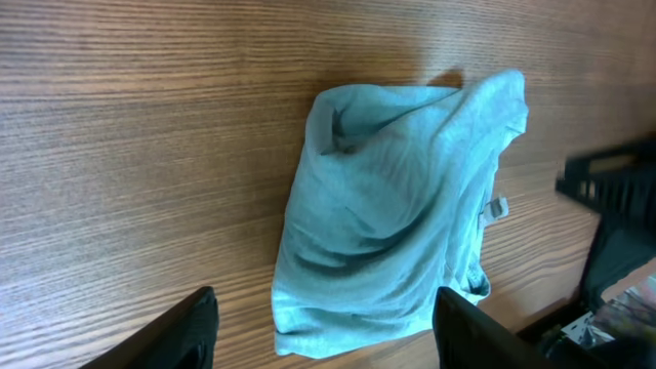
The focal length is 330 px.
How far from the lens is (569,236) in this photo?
459 mm

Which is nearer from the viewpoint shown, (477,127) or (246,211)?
(246,211)

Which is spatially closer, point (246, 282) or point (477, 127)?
point (246, 282)

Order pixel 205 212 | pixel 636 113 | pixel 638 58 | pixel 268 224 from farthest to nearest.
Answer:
1. pixel 636 113
2. pixel 638 58
3. pixel 268 224
4. pixel 205 212

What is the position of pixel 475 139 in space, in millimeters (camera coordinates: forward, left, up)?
(262, -115, 36)

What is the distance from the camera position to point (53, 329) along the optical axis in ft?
0.623

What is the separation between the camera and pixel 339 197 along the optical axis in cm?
21.9

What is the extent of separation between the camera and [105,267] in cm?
19.3

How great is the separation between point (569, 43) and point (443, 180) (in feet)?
0.723

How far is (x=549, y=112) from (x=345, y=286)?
29.2 centimetres

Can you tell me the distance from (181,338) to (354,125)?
186 millimetres

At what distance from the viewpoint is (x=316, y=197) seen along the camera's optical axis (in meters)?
0.219

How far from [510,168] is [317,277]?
245mm

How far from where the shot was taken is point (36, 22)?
148mm

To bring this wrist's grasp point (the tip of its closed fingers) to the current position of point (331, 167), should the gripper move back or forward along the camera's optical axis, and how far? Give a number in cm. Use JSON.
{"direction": "forward", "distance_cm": 11.6}

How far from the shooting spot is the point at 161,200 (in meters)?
0.196

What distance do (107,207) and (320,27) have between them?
0.165 m

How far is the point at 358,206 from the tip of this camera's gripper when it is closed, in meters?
0.131

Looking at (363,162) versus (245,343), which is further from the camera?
(245,343)

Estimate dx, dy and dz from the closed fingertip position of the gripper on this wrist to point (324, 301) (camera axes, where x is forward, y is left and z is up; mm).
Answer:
(132, 2, -46)

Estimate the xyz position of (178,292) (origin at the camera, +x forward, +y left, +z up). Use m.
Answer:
(0.218, 0.099, -0.070)

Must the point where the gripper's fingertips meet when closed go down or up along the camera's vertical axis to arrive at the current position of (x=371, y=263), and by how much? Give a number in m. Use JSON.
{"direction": "down", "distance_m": 0.021}

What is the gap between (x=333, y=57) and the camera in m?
0.219

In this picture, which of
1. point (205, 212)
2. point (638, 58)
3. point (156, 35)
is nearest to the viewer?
point (156, 35)

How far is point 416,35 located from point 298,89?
10.1 centimetres

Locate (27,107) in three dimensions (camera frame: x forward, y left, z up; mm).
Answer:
(155, 143, 37)

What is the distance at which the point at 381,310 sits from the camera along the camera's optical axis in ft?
0.810
